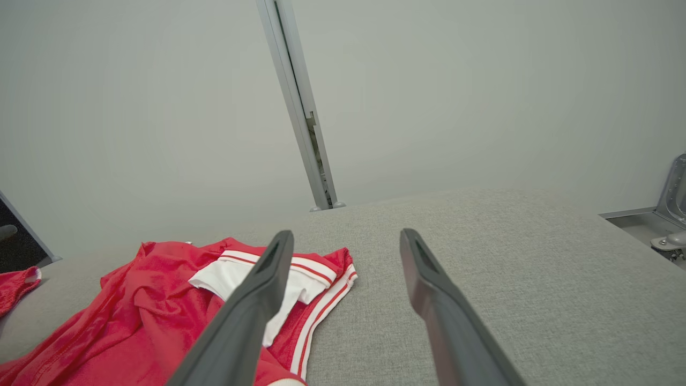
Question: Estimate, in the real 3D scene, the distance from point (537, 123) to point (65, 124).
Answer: Around 1.215 metres, point to point.

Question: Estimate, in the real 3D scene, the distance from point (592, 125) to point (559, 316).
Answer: Around 0.676 metres, point to point.

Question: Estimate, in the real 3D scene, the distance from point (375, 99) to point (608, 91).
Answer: Around 0.548 metres, point to point.

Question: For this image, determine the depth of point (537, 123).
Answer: 0.637 metres or so.

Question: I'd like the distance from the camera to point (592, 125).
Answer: I'd say 0.628 metres.

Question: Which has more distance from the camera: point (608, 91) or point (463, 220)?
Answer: Probably point (608, 91).

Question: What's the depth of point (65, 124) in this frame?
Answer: 0.668 metres or so.

